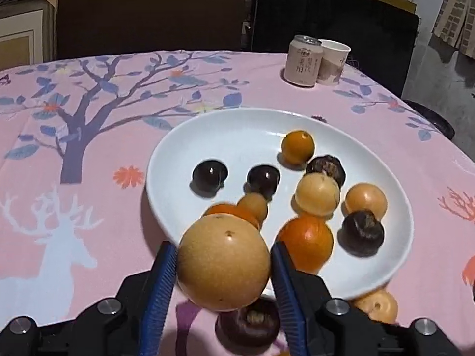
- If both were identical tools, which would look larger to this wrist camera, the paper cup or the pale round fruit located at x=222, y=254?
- the pale round fruit
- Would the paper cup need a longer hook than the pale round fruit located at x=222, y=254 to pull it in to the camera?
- yes
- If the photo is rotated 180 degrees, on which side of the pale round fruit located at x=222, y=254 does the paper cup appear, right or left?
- left
